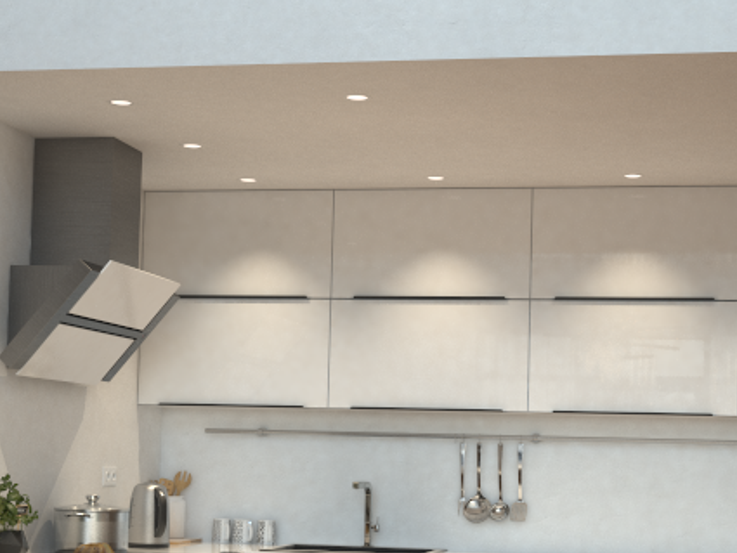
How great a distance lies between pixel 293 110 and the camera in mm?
5188

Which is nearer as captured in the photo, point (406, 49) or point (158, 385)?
point (406, 49)

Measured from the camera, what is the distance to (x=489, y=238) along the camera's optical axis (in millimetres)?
6501

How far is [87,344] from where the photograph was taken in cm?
578

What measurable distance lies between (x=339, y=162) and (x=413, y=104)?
1051 millimetres

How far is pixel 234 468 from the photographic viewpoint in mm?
6958

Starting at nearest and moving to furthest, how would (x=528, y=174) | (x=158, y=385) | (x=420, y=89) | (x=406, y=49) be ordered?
(x=406, y=49), (x=420, y=89), (x=528, y=174), (x=158, y=385)

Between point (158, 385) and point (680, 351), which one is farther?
point (158, 385)

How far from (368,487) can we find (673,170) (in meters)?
1.90

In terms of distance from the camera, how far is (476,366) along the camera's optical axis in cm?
645

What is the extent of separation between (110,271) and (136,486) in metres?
1.27

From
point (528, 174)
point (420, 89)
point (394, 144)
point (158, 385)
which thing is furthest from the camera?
point (158, 385)

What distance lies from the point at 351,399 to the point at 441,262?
70cm

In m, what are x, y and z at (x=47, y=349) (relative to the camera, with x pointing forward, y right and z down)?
(5.52, -1.14, 0.26)

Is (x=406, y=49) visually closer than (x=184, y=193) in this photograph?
Yes

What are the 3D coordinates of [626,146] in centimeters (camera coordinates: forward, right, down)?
(560, 94, -47)

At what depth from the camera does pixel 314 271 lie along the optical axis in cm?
665

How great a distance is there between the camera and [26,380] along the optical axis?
18.7 feet

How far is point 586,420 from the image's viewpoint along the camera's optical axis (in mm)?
6633

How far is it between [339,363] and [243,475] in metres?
0.78

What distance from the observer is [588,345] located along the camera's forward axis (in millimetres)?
6354

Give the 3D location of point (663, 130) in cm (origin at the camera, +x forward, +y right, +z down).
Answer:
(533, 102, -50)

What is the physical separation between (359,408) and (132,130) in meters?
1.64
